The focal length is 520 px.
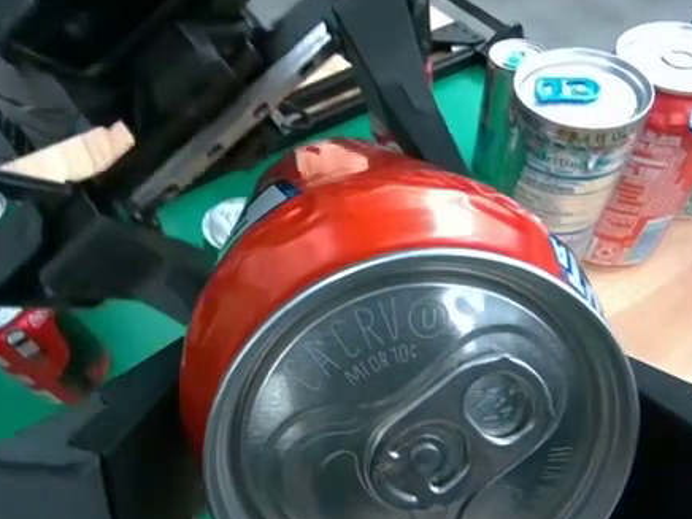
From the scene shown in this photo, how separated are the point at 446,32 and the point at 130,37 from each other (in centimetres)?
64.5

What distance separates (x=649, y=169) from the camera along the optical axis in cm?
23.8

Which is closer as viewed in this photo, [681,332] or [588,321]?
[588,321]

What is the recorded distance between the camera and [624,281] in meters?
0.301

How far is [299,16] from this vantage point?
163mm

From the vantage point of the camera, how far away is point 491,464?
6.8 cm

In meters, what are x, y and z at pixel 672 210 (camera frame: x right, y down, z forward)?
(0.166, -0.025, 0.262)

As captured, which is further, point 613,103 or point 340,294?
point 613,103

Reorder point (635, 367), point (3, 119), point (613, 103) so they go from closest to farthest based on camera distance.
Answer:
point (635, 367), point (613, 103), point (3, 119)

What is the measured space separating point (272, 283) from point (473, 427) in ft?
0.104

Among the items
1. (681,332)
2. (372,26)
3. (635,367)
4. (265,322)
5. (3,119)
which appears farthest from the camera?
(3,119)

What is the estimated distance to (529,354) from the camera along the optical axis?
0.066m

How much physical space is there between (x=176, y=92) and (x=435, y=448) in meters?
0.127

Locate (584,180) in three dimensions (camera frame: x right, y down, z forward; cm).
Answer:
(9.5, -3.2, 20.6)

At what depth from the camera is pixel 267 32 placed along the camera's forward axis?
168 mm

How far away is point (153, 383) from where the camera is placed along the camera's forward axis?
0.076m

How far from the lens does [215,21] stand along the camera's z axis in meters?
0.150

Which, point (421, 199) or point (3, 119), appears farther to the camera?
point (3, 119)

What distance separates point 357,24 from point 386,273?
3.91 inches

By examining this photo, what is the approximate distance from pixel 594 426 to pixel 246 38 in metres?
0.143

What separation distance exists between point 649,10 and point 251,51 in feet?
8.566

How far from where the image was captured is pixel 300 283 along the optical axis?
0.204ft

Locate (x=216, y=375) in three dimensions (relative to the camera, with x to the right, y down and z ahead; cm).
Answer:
(-1.7, 1.5, 6.7)
